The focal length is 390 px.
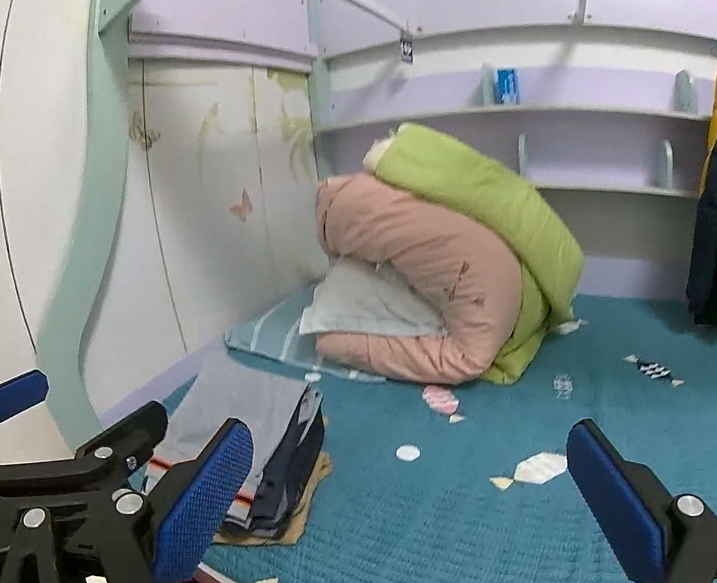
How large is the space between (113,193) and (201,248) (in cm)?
31.7

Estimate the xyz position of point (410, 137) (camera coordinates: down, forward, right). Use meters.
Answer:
(-0.387, 0.929, 0.123)

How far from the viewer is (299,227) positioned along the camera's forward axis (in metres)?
1.370

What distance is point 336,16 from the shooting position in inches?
48.86

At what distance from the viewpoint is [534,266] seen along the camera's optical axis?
2.658ft

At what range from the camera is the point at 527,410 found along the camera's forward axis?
71.2 cm

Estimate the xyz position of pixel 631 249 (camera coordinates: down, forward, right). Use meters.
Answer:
(-0.151, 1.054, 0.880)

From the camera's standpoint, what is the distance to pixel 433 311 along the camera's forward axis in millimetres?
857

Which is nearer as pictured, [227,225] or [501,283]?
[501,283]

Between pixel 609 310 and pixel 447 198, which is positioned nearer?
pixel 447 198

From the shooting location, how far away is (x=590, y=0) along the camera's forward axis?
32.02 inches

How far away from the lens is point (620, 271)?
43.05 inches

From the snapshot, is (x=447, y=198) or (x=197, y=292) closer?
(x=447, y=198)

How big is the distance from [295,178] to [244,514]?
112.3 cm

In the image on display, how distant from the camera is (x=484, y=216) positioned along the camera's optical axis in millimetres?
816

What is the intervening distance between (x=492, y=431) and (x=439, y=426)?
10.3 cm

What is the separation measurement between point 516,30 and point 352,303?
1031 mm
